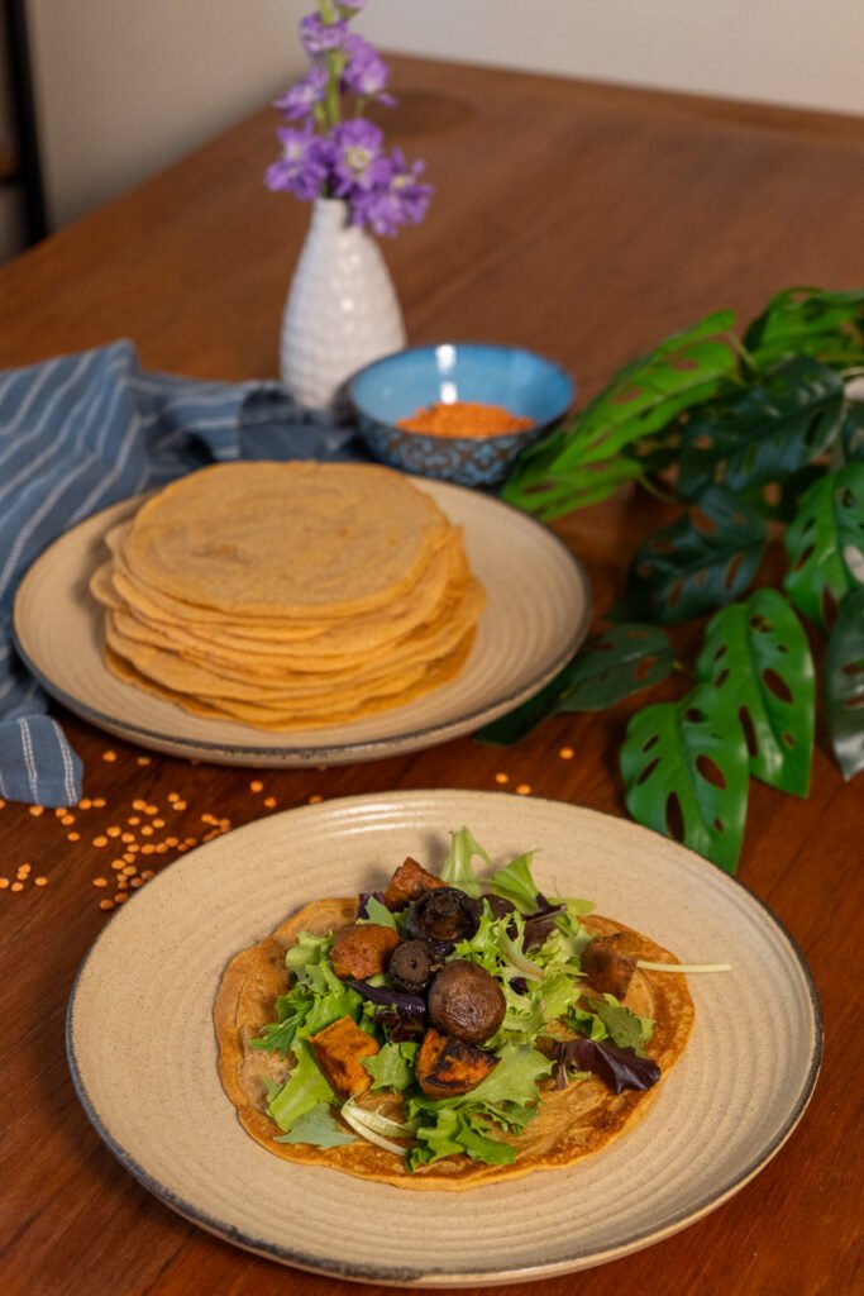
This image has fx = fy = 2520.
| the blue ceramic bowl depth estimate | 1366 mm |
| the textured vase at (337, 308) length | 111 mm |
| the round flatbread at (536, 1144) z-depth | 880 mm |
| the salad greens_width | 122 mm |
| size winner the beige ceramic plate at (383, 1221) or the round flatbread at (536, 1144) | the beige ceramic plate |
